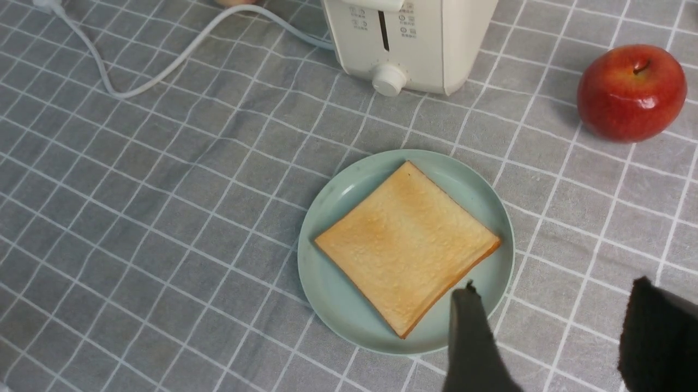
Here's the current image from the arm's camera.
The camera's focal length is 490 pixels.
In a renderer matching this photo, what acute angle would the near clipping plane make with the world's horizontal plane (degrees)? 28
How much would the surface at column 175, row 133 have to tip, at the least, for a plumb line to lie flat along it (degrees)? 90
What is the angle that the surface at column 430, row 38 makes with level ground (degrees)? 89
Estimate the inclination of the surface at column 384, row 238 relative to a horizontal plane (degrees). 16
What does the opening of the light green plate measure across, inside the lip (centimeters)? 18
